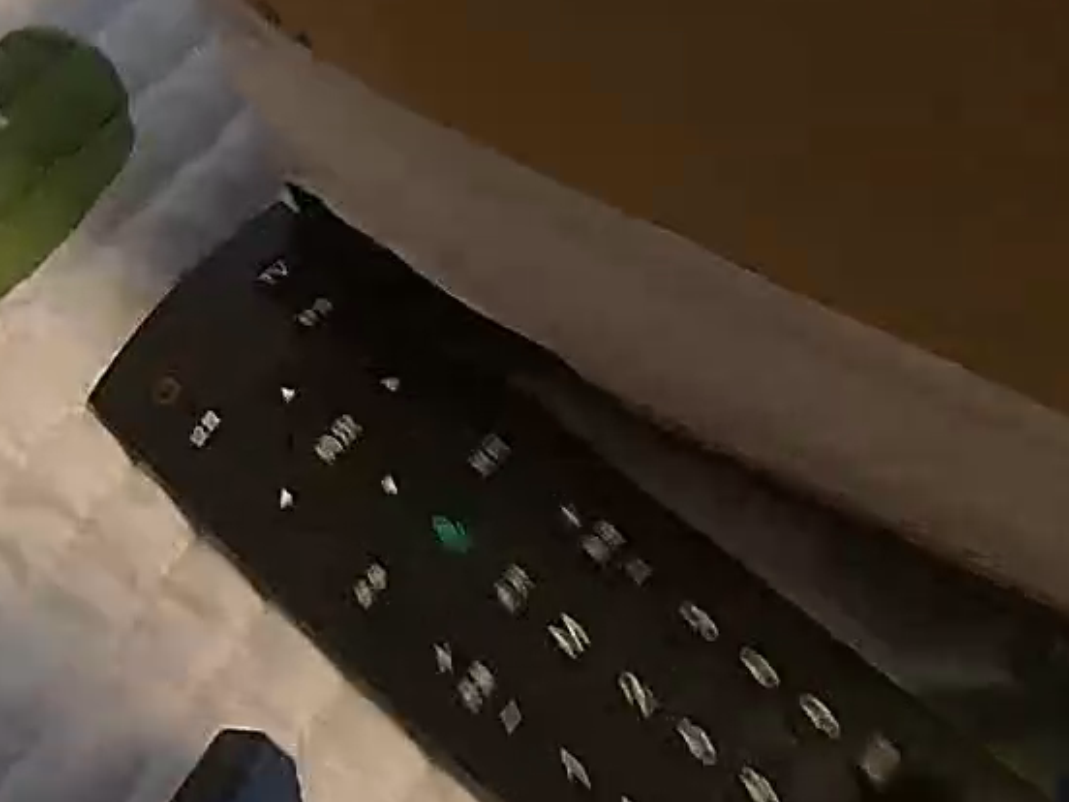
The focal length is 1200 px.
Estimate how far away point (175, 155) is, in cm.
17.4
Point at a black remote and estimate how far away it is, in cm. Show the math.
Position in the image: (721, 771)
Edges: (478, 789), (703, 535)
Size in pixels = √((703 − 478)² + (789 − 535)²) = 339 px
True size ≈ 4.2 cm
Distance from the camera = focal length × true size ÷ size in pixels = 1200 × 4.2 ÷ 339 = 14.9 cm
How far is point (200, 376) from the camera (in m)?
0.154
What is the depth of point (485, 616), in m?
0.143
